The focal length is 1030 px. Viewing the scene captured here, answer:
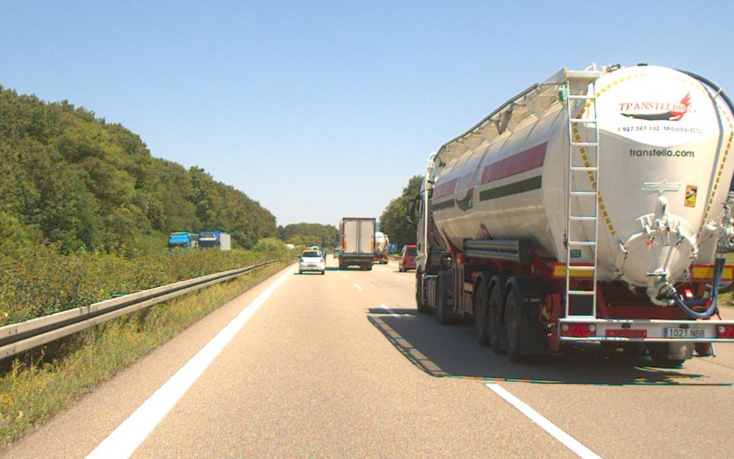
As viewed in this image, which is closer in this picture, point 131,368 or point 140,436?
point 140,436

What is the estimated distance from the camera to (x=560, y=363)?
13220 millimetres

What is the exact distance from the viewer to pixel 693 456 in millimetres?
7871

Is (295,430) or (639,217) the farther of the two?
(639,217)

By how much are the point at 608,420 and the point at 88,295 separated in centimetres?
729

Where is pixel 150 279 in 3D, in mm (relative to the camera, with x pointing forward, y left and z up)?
(21012, 4463, -987)

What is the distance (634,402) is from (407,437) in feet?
11.3

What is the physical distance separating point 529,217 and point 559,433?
573 cm

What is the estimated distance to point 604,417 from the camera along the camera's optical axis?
9.77m

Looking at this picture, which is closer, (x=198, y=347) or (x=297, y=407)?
(x=297, y=407)

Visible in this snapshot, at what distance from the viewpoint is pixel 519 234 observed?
1536 cm

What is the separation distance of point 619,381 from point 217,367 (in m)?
5.09

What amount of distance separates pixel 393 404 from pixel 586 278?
9.38 feet

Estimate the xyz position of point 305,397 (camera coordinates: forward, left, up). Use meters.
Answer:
(10.83, 0.66, -1.70)

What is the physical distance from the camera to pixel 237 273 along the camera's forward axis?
139 feet

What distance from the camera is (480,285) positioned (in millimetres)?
17686

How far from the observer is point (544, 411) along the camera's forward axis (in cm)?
1013

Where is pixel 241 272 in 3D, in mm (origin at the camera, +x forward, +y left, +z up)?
(44287, 5429, -1765)

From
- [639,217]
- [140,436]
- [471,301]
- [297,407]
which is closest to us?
[140,436]

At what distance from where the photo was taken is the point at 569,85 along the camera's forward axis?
13.5 m

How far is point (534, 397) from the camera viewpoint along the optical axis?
36.3 feet

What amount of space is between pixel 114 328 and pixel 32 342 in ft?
16.5

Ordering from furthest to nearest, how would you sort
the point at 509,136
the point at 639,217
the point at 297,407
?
the point at 509,136
the point at 639,217
the point at 297,407
